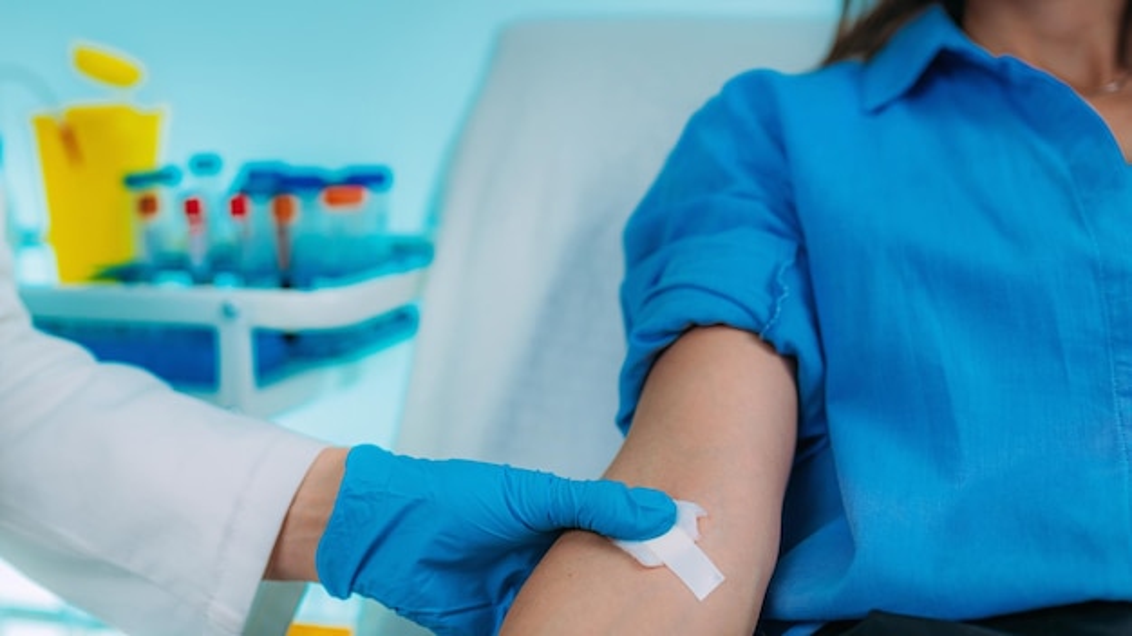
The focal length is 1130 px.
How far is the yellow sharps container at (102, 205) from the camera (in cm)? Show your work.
Edge pixels: (87, 106), (87, 280)
True size ≈ 22.6 cm
Apparent size = 280 - 106 = 174 px
Distance = focal length * true size / apparent size = 1130 * 22.6 / 174 = 146.8 cm
